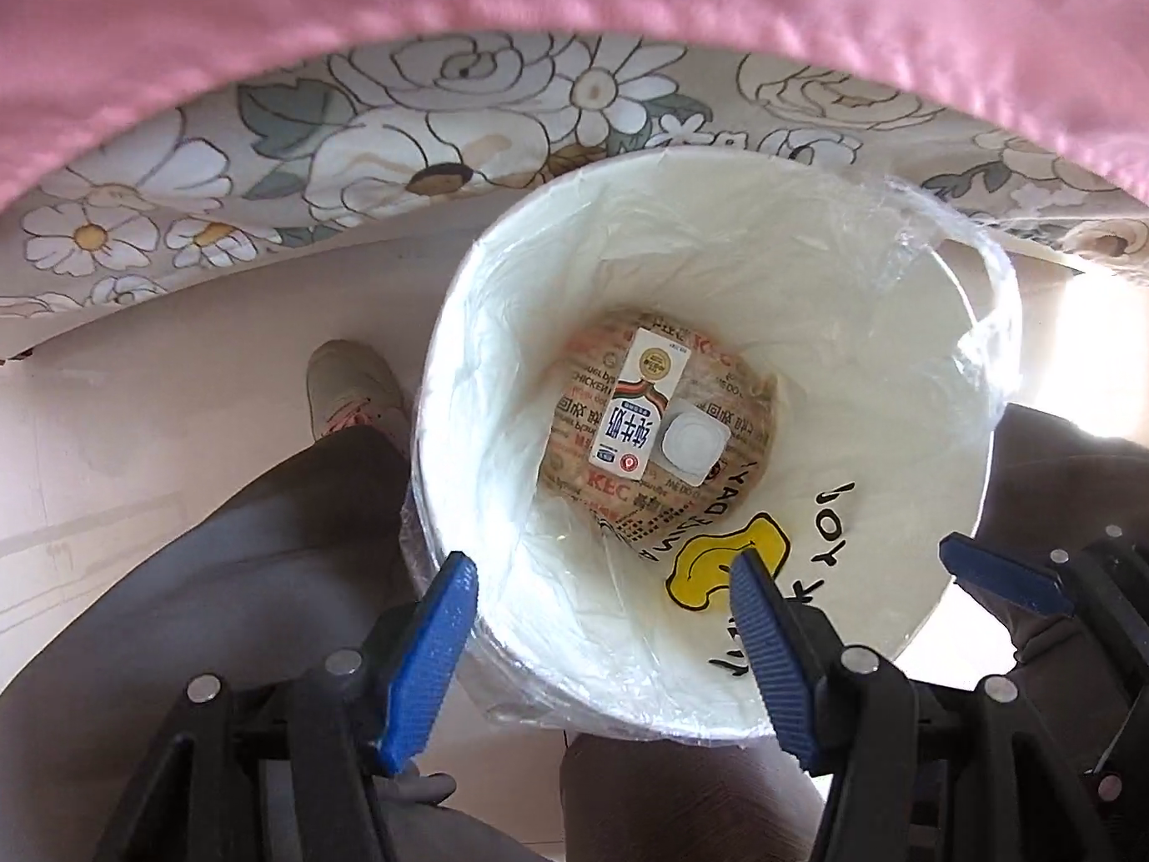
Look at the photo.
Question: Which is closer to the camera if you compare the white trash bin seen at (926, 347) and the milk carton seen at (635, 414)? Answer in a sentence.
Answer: Looking at the white trash bin seen at (926, 347) and the milk carton seen at (635, 414), what sits nearer the lens is the white trash bin.

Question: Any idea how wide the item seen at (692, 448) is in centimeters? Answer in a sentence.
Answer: The span of the item seen at (692, 448) from edge to edge is 5.0 cm.

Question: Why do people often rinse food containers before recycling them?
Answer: Rinsing removes leftover food that could smell, attract pests or spoil other recyclables.

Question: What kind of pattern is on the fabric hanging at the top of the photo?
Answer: Flowers and leaves

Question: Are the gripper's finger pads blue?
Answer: Yes, they are blue.

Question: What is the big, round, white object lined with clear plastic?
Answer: A trash bin

